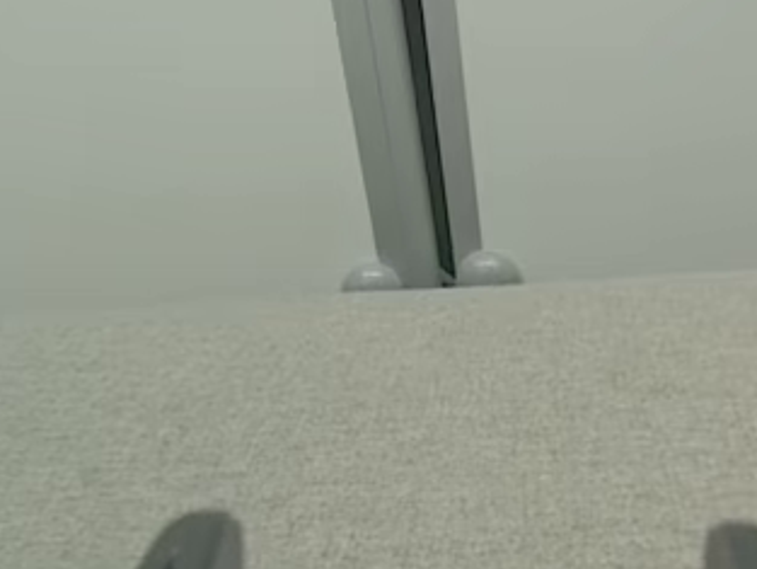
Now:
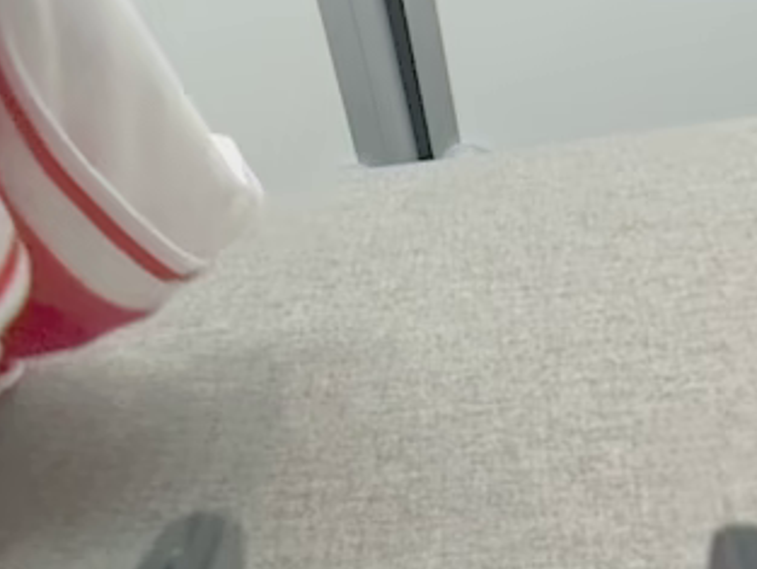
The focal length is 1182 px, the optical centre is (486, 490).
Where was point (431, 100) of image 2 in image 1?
[458, 219]
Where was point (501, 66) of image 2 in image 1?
[530, 182]
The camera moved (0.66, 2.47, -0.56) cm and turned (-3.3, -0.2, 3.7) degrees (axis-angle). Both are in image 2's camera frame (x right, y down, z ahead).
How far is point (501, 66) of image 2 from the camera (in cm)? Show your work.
Match in image 1: (530, 182)
Lens distortion: small
With the camera's turn undone = (530, 182) rotated by (3.3, 0.2, -3.7) degrees = (512, 106)
Parallax in y = 106 − 66 = 40 px
Pixels from centre = 106 − 490 = -384 px
Depth = (focal length × move down − pixels from centre × move ahead) ÷ parallax = (1182 × 2.47 − (-384) × (-0.56)) ÷ 40 = (2919.54 − 215.04) ÷ 40 = 2704.5 ÷ 40 = 67.6 cm
